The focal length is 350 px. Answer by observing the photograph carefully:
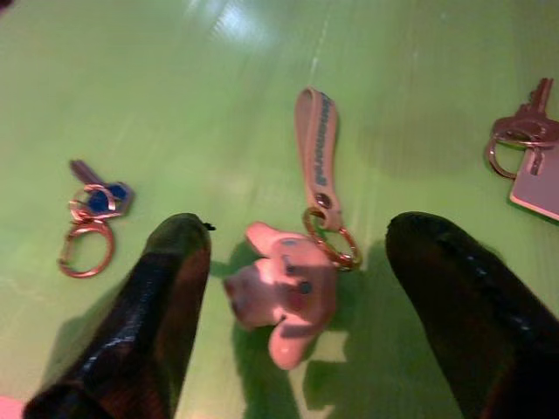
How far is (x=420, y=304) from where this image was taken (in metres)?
0.09

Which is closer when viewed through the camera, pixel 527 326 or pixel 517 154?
pixel 527 326

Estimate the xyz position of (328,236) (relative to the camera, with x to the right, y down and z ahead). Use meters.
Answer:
(0.019, 0.012, 0.141)

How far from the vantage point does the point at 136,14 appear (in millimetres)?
236

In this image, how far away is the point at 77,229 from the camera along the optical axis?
5.83 inches

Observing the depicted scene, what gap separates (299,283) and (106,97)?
15.3cm

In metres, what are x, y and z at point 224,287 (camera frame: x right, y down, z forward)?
(-0.020, 0.029, 0.125)

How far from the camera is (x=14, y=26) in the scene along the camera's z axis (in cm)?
24.1

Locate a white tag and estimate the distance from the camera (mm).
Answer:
(527, 161), 146 mm

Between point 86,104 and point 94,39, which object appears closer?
point 86,104

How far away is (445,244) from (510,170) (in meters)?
0.10

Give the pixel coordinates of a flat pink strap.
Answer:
(314, 139)

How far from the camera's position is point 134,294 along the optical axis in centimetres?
6.4

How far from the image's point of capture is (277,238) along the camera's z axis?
0.13m

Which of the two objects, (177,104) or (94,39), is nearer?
(177,104)

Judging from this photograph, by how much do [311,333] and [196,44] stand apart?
0.18 metres

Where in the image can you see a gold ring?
(332, 241)

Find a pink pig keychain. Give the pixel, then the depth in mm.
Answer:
(285, 293), 115 mm

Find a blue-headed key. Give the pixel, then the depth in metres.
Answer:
(99, 198), 0.156 metres

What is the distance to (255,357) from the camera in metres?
0.12

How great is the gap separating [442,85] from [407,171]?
58 millimetres

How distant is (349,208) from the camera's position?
0.14 metres
